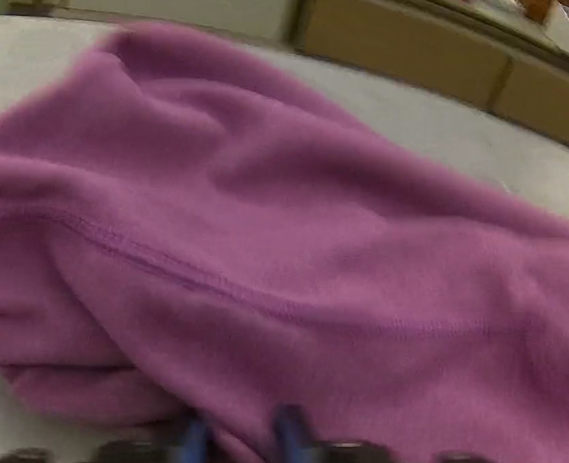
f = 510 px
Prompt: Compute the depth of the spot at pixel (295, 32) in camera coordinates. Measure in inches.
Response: 54.3in.

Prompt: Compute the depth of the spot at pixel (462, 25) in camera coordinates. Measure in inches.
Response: 51.2in.

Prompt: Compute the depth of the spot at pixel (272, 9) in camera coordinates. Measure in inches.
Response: 52.0in.

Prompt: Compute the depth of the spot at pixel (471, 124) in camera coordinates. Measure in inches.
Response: 18.7in.

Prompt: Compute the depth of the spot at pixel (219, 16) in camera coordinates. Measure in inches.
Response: 52.5in.

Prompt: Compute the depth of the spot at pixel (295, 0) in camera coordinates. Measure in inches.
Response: 51.8in.

